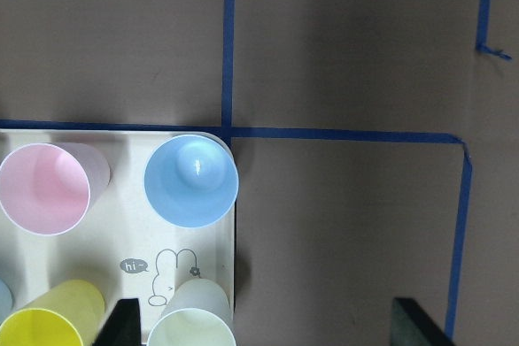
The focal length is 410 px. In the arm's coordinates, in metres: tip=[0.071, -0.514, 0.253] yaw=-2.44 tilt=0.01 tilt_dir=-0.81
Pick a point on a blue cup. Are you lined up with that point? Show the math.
Blue cup: pixel (191, 173)
Where the gripper would land: (252, 191)
Offset right in the picture ≈ -0.061 m
Offset up in the picture ≈ 0.020 m
Picture right, in the arm's axes = (cos(yaw), sin(yaw)) = (cos(-2.44), sin(-2.44)) = (-0.764, -0.645)
Picture up, in the arm's axes = (-sin(yaw), cos(yaw)) = (0.645, -0.764)
Move = offset right × picture right + offset up × picture up = -0.061 × (-0.764, -0.645) + 0.020 × (0.645, -0.764) = (0.060, 0.024) m
Goal = tip + move = (0.071, -0.514) + (0.060, 0.024) = (0.131, -0.490) m
Distance to move = √(0.060² + 0.024²) = 0.065 m
Lined up (within 0.02 m)? 0.065 ≥ 0.02, so no
